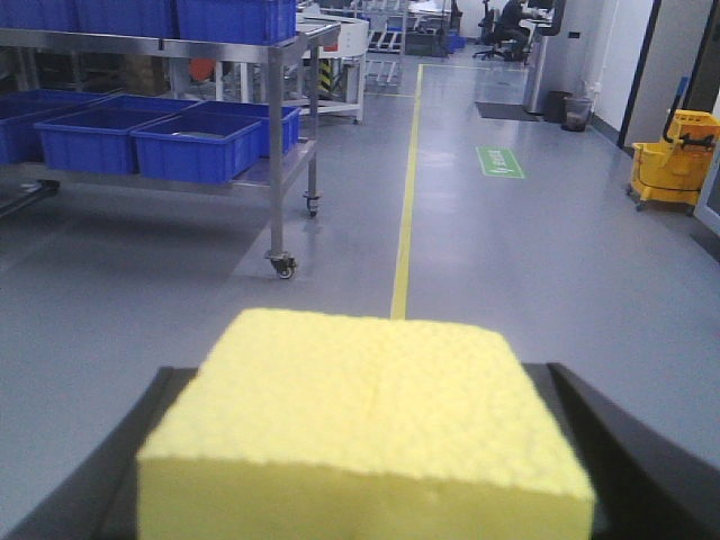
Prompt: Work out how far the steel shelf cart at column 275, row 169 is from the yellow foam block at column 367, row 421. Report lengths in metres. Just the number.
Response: 1.95

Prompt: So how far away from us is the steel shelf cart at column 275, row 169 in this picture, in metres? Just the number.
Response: 1.98

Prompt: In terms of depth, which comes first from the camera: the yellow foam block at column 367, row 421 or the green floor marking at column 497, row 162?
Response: yellow foam block

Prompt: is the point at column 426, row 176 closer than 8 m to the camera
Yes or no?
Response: Yes.

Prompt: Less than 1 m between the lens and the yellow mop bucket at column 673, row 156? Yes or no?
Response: No.

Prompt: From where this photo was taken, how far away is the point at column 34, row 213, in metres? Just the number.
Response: 2.69

